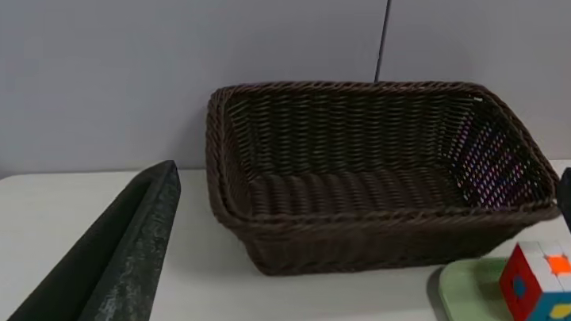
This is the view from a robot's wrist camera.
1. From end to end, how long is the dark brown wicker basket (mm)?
295 mm
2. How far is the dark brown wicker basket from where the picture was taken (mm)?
565 mm
